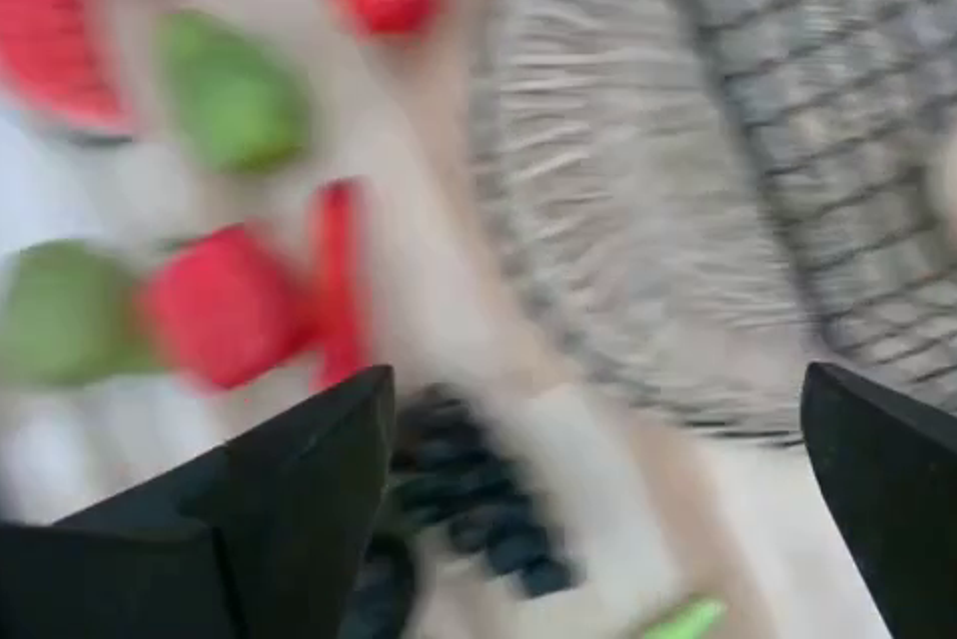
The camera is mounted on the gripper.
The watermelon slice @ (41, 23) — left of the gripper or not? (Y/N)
Y
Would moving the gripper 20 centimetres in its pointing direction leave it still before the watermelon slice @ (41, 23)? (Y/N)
Y
